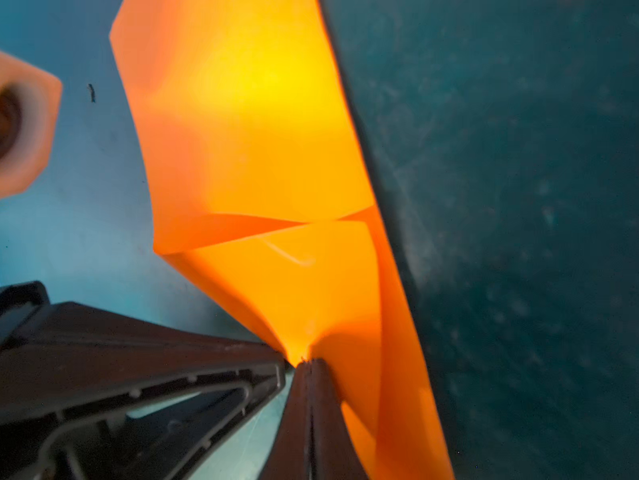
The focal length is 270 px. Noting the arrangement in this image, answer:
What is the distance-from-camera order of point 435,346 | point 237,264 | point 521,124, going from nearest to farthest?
point 521,124, point 435,346, point 237,264

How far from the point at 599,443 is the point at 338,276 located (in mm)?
66

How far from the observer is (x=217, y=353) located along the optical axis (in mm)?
90

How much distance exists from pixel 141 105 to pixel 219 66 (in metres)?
0.057

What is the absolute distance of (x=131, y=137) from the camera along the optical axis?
0.424 ft

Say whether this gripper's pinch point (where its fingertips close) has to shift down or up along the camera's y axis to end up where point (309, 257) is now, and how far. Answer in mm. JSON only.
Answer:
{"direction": "up", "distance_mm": 40}

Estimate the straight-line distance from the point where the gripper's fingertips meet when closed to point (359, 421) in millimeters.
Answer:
22

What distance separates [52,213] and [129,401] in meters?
0.231

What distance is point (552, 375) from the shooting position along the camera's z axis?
0.065 meters

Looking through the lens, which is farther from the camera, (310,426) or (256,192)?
(256,192)

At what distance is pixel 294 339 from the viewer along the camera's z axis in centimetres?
9.8

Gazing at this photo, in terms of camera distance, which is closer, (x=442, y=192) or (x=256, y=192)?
(x=442, y=192)

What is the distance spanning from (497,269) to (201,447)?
4.08 inches

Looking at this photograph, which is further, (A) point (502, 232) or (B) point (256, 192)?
(B) point (256, 192)

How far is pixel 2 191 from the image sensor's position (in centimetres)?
6.3

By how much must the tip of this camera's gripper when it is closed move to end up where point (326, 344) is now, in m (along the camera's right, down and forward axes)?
(0.008, -0.012, -0.006)

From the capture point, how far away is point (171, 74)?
0.100 m

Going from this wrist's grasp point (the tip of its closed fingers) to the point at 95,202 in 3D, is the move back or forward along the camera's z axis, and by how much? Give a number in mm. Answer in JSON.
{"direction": "forward", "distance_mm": 71}

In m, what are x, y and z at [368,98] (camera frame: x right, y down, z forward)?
(0.013, -0.035, 0.069)

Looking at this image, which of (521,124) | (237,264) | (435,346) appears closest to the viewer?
(521,124)

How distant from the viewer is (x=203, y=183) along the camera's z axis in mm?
105

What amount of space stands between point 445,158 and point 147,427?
124 mm

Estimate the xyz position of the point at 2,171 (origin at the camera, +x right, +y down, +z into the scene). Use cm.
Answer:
(-8.0, -1.6, 6.3)

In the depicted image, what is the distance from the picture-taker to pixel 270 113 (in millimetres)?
81

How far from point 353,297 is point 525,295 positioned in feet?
0.135

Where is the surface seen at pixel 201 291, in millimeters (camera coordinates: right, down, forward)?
(-57, 23, 127)

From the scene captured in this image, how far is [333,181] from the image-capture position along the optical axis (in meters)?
0.076
